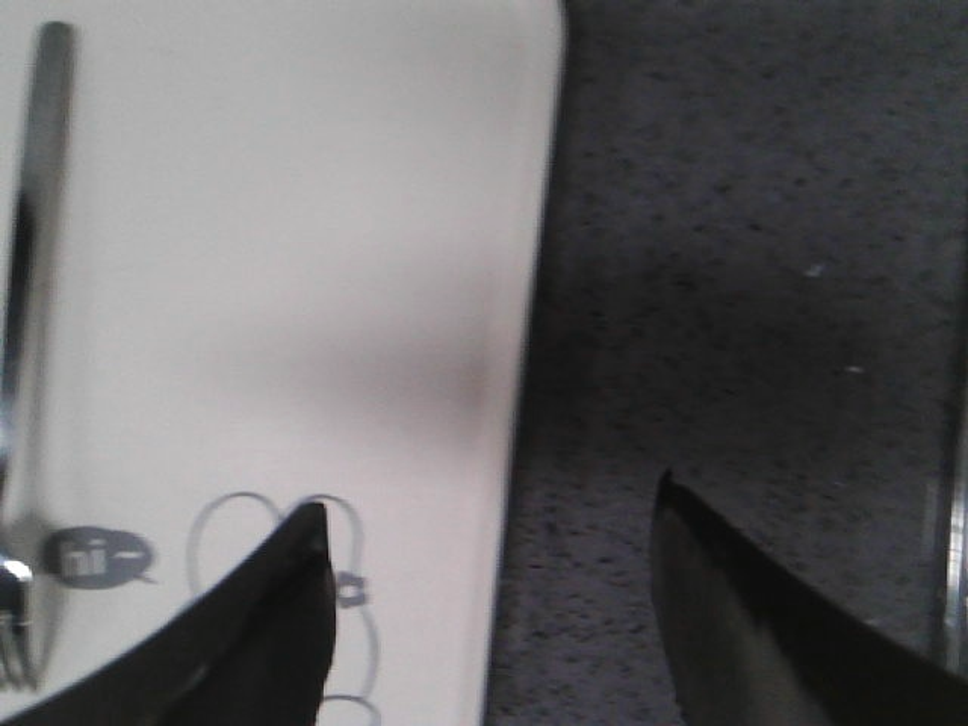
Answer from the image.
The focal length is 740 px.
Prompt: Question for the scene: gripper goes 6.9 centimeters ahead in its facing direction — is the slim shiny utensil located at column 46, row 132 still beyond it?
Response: Yes.

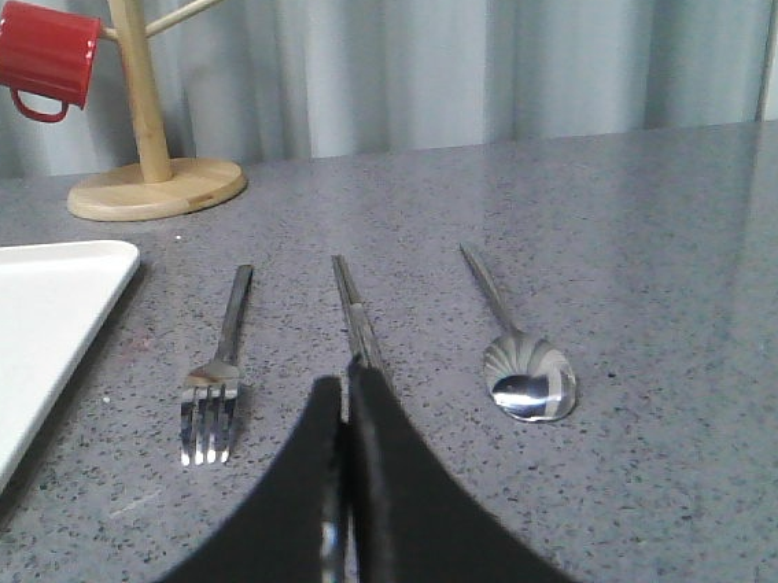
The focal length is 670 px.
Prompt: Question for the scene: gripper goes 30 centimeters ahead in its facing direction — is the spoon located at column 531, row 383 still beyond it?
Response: No.

